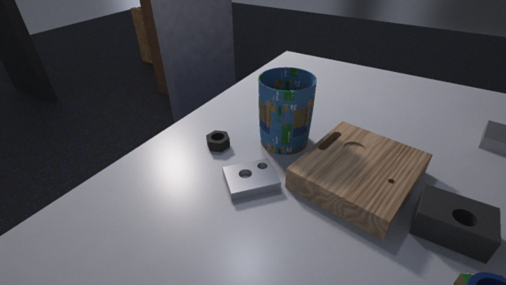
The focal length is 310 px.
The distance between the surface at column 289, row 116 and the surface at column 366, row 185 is 13.0cm.
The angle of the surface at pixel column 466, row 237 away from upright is 0°.
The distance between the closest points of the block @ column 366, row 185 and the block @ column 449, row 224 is 0.9cm.
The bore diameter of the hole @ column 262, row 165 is 1.4cm.
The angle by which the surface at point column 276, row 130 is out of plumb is 2°.
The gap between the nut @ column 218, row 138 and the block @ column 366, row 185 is 11.4cm.
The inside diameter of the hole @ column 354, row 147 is 2.9cm.
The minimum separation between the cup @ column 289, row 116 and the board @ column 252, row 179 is 2.8cm.
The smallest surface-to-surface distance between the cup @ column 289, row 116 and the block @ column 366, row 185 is 2.4cm.
